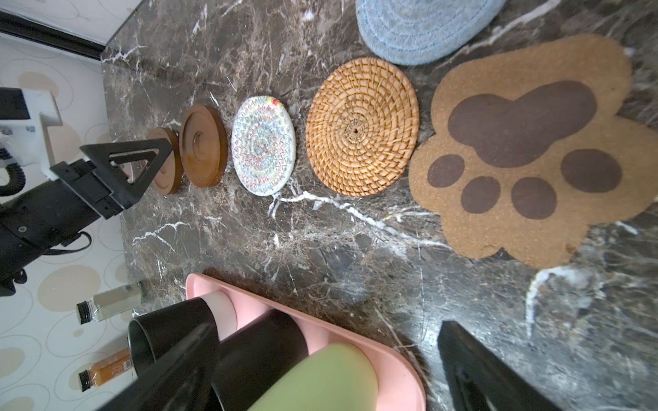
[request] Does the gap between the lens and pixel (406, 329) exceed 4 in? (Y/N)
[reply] Y
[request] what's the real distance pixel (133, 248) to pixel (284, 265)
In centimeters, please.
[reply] 51.7 cm
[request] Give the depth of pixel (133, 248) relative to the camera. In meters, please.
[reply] 0.562 m
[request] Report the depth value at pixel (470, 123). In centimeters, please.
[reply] 15.0 cm
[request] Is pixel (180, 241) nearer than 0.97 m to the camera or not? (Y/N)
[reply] Y
